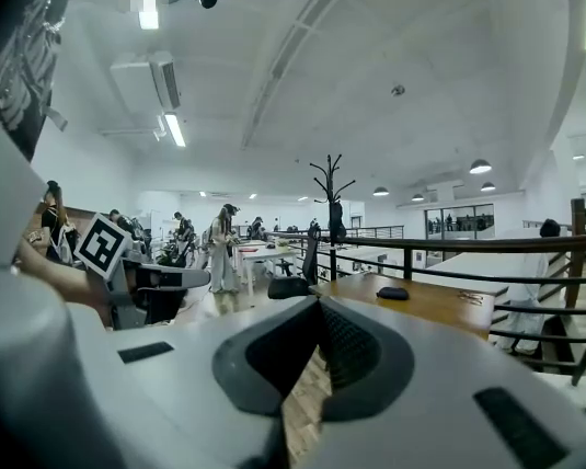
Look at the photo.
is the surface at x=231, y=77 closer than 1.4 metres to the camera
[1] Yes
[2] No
2
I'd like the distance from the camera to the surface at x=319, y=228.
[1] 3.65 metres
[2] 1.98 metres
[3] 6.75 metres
2
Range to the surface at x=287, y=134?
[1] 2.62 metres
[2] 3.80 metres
2
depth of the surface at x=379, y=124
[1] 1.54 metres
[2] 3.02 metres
2
